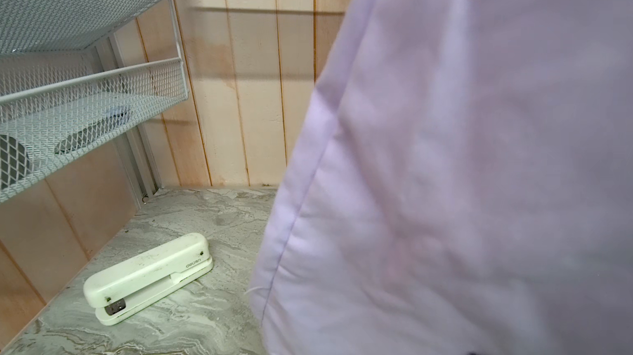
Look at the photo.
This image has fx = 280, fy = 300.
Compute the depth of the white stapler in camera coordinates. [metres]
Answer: 0.258
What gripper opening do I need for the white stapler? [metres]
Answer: 0.045
